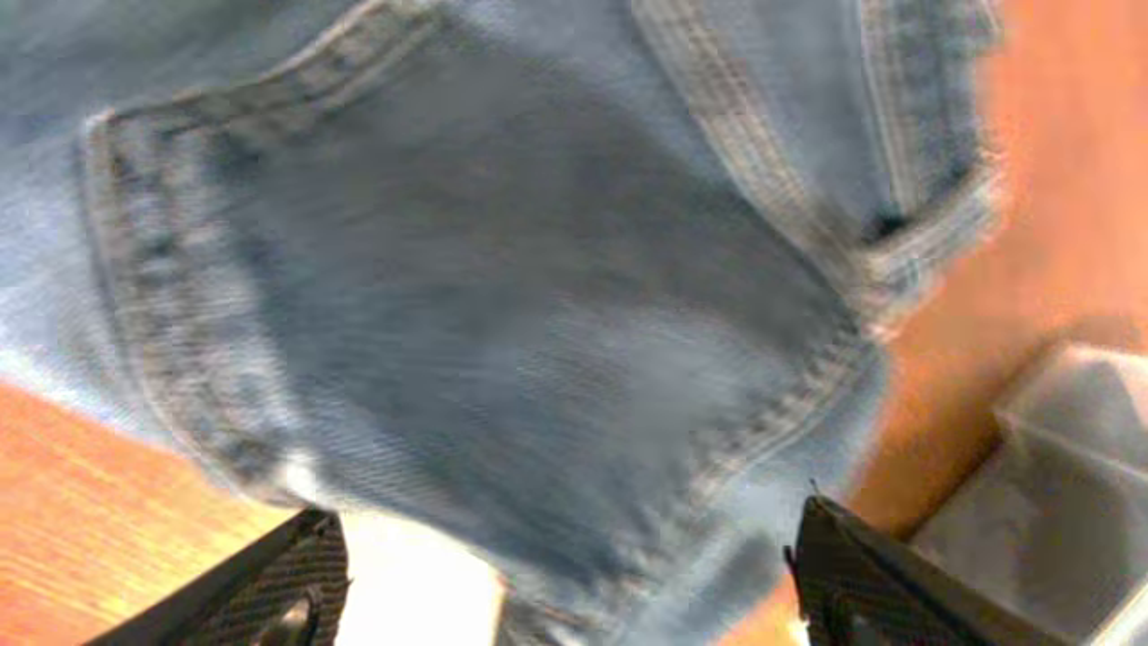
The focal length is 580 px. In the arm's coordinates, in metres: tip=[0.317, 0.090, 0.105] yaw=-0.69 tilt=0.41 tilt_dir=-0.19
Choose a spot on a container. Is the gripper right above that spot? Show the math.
Container: pixel (1077, 487)
Spot straight below the gripper: (450, 339)
Gap right in the image ≈ 0.293 m
Gap up in the image ≈ -0.090 m
Image right, in the arm's axes = (cos(yaw), sin(yaw)) = (cos(-0.69), sin(-0.69)) = (0.771, -0.637)
Image up, in the arm's axes = (-sin(yaw), cos(yaw)) = (0.637, 0.771)
Move = gap right * image right + gap up * image up = 0.293 * (0.771, -0.637) + (-0.090) * (0.637, 0.771) = (0.169, -0.256) m
Target = tip + move = (0.317, 0.090) + (0.169, -0.256) = (0.486, -0.166) m
Distance to move = sqrt(0.169^2 + (-0.256)^2) = 0.307 m
Lined up (within 0.02 m)? 0.307 >= 0.02, so no
